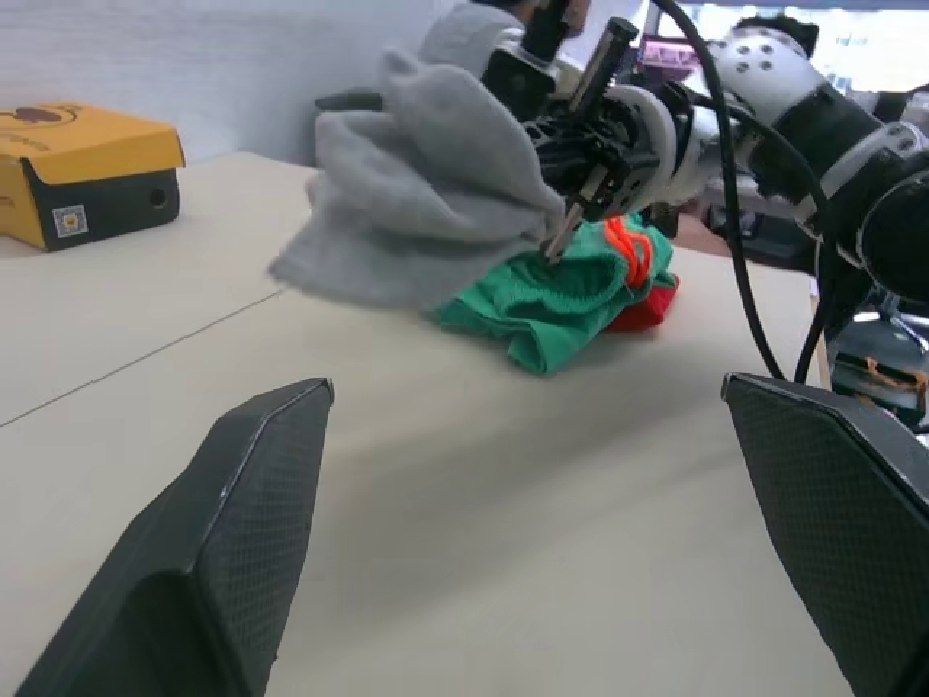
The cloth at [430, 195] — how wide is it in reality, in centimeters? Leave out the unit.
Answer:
9.1
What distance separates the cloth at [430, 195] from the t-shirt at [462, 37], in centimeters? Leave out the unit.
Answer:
82.7
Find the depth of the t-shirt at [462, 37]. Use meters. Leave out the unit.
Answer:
0.890
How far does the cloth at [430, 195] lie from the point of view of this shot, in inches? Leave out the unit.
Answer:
7.4
